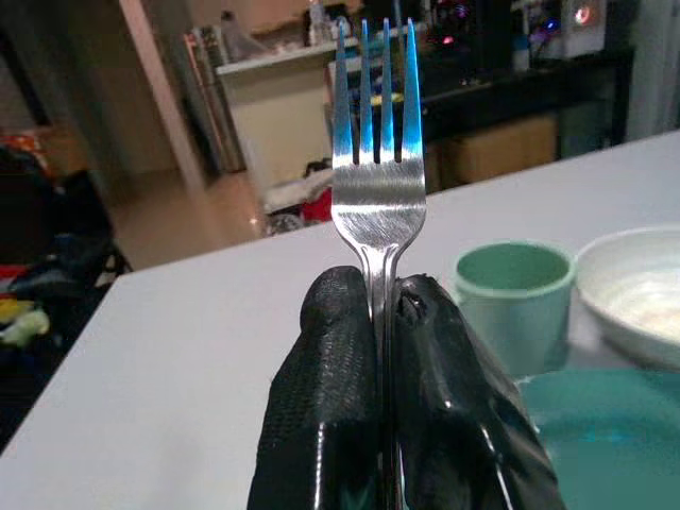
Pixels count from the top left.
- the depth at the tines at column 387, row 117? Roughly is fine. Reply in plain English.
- 12 cm or so.
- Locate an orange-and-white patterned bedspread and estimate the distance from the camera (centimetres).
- I don't see an orange-and-white patterned bedspread.
